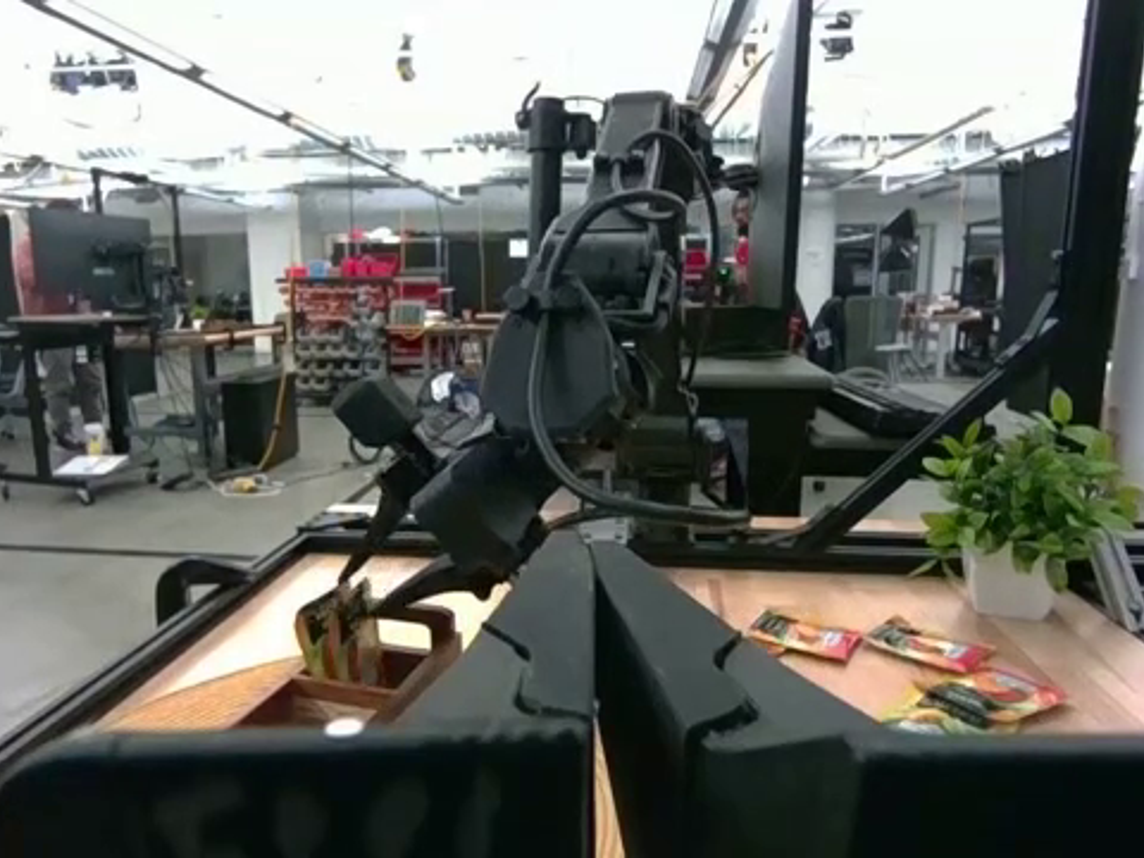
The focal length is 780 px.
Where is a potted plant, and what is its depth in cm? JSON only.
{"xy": [1035, 489], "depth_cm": 57.7}
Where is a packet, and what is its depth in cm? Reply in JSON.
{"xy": [897, 635], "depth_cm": 58.4}
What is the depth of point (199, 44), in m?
4.34
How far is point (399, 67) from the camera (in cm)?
436.9
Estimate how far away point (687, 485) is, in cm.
76.8
